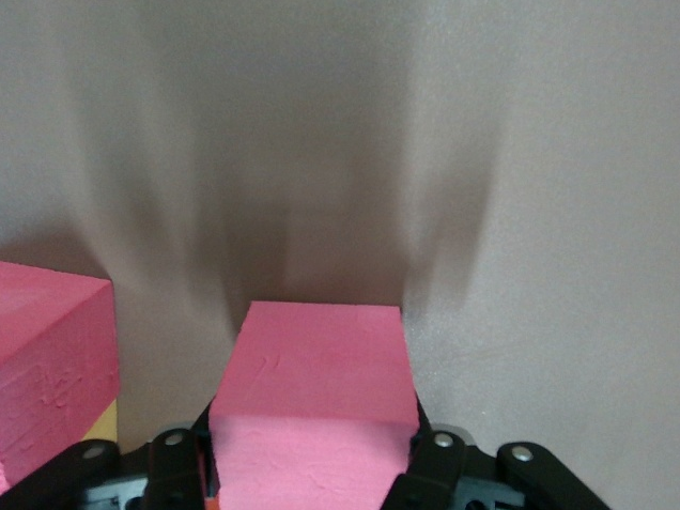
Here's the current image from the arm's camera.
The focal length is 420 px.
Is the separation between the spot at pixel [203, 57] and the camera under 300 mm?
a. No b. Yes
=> b
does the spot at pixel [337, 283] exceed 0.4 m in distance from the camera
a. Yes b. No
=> b
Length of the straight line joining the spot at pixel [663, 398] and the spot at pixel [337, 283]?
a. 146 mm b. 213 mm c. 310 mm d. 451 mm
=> a
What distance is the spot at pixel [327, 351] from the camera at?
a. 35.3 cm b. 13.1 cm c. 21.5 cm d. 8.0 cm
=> b
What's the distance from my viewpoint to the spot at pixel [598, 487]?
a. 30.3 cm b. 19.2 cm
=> b
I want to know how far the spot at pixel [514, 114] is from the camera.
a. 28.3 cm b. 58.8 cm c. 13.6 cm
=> c
